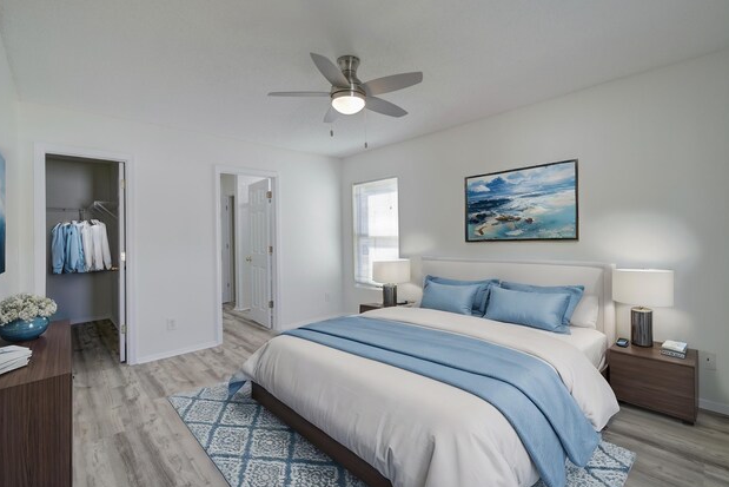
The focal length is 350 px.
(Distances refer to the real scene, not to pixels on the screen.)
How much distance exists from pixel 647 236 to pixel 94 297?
7143 mm

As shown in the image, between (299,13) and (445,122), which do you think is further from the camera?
(445,122)

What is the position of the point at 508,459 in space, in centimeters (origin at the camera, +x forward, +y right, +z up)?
(148, 60, -90)

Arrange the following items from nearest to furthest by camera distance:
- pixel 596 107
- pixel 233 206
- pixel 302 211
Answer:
pixel 596 107, pixel 302 211, pixel 233 206

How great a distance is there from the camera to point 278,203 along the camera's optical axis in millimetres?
4825

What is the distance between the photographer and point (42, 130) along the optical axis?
3229mm

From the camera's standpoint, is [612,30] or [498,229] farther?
[498,229]

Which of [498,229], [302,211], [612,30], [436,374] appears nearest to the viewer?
[436,374]

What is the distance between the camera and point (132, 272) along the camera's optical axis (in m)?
3.67

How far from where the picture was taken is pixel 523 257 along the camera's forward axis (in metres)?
3.48

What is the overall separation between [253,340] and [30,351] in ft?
9.35

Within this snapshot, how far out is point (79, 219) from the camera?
5.32 metres

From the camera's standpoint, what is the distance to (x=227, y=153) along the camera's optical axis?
4353 millimetres

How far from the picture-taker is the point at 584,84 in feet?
9.62

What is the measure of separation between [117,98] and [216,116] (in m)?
0.81

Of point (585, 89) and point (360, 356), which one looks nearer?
point (360, 356)

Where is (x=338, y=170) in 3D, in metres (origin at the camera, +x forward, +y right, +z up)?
(5.51, -0.40, 1.13)

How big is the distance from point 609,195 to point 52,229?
22.0 feet

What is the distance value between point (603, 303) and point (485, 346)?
1.37 meters

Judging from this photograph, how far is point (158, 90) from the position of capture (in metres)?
2.93

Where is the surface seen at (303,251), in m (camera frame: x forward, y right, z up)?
(5.10, -0.88, -0.12)

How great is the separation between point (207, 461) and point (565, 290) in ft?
9.27

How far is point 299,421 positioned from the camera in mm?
2274
